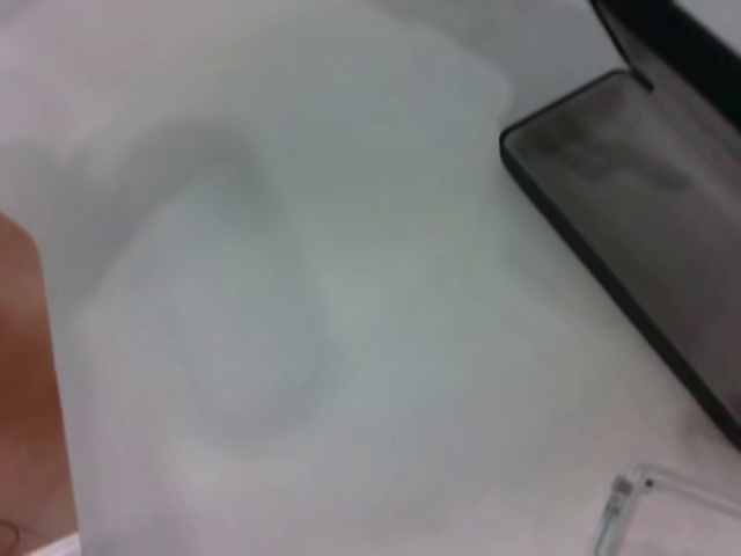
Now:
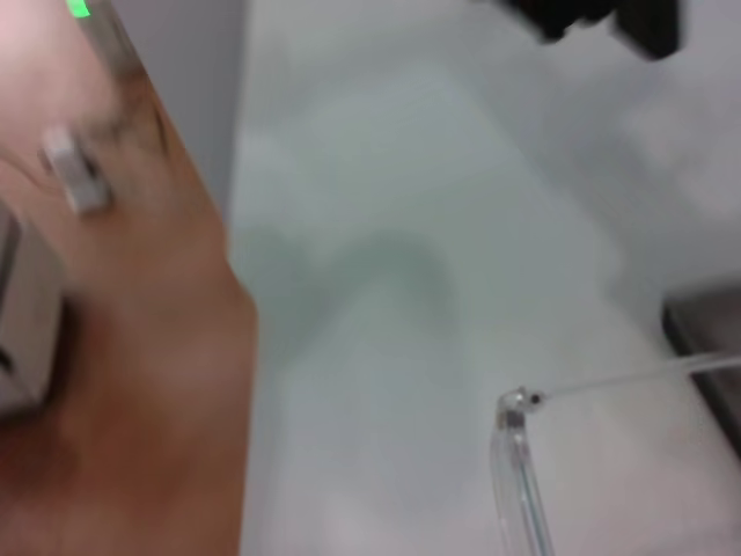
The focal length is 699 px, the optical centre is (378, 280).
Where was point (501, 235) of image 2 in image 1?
[313, 93]
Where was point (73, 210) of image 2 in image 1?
out of view
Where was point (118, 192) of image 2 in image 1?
out of view
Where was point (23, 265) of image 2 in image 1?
out of view
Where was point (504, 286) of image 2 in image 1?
[328, 156]
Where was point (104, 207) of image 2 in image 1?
out of view
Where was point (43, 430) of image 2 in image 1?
out of view
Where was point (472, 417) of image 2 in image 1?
[323, 322]
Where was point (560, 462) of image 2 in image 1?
[426, 348]
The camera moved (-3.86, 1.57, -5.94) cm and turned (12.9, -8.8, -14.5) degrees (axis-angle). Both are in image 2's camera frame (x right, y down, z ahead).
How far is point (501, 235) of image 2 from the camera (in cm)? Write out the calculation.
In image 1: (313, 93)
Lens distortion: small
Corrected for the turn = (313, 93) rotated by (-12.9, 8.8, 14.5) degrees = (448, 257)
Parallax in x = 448 - 501 = -53 px
Pixels from centre = 448 - 378 = 70 px
Depth = (focal length · move right - pixels from centre · move ahead) / parallax = (699 · (-3.86) - 70 · (-5.94)) / (-53) = (-2698.14 - (-415.8)) / (-53) = -2282.34 / (-53) = 43.1 cm
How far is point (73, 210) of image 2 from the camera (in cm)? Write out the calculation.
In image 1: out of view, so can't triangulate
Depth ≈ 159.7 cm
